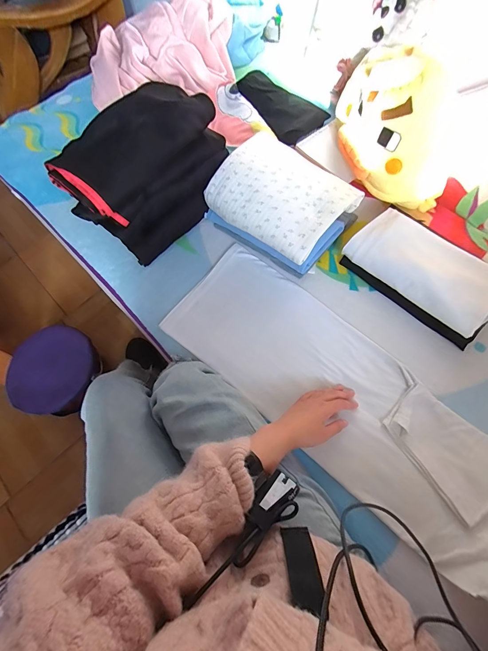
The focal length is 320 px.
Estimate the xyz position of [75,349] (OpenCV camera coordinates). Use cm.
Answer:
(-46.9, 6.6, 89.6)

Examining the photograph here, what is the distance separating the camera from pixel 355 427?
1.762 feet

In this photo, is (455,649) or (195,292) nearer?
(455,649)

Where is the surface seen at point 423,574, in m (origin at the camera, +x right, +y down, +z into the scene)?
(0.255, 0.354, 0.457)

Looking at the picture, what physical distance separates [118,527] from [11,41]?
160.2 centimetres

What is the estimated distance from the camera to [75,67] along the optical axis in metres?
1.342

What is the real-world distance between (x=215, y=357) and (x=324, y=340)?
0.678 ft

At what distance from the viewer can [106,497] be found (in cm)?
47.5

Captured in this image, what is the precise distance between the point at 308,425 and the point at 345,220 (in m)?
0.426

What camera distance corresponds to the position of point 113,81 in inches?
33.91

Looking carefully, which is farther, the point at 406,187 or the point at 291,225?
the point at 406,187

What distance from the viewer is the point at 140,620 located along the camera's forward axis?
26.2cm

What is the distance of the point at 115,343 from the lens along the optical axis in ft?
3.635

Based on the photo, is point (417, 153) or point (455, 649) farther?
point (417, 153)

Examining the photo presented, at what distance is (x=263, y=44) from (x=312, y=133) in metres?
0.408

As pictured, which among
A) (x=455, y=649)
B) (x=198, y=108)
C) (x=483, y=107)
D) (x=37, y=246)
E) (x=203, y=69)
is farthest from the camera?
(x=37, y=246)

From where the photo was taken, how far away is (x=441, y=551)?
45.3 cm

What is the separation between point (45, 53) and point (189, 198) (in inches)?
45.74

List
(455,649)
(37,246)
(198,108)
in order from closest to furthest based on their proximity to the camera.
1. (455,649)
2. (198,108)
3. (37,246)

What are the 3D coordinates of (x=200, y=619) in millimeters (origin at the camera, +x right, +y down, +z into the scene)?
(-37, 250, 273)

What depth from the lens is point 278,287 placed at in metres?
0.648

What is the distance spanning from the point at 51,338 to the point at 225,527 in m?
0.768

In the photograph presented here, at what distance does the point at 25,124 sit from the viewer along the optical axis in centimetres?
89.7
